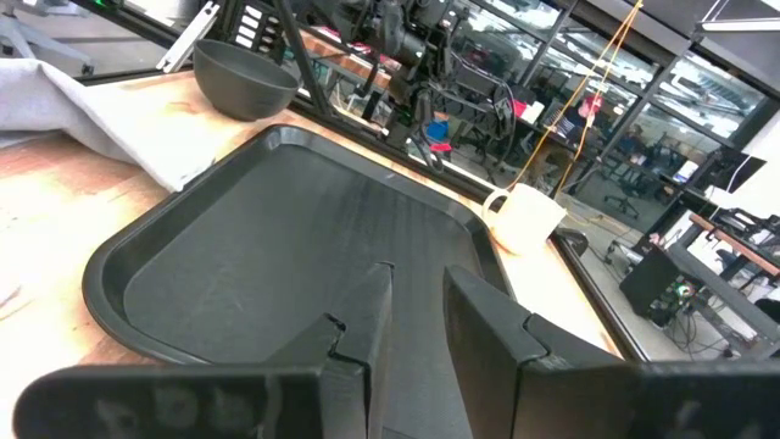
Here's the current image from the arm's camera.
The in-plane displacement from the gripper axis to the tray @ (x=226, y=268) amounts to 5.3in left and 3.5in down.
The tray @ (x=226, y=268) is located 9.5in from the end effector's fingertips.
